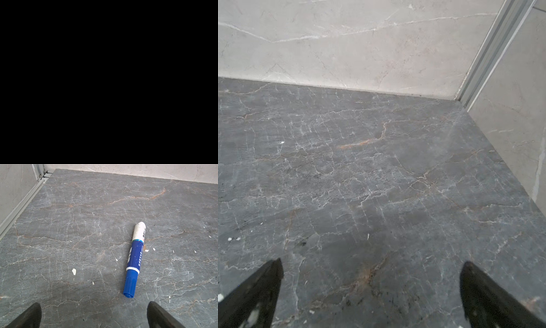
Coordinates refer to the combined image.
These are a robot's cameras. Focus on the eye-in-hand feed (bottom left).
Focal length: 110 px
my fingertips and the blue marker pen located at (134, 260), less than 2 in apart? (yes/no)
No.
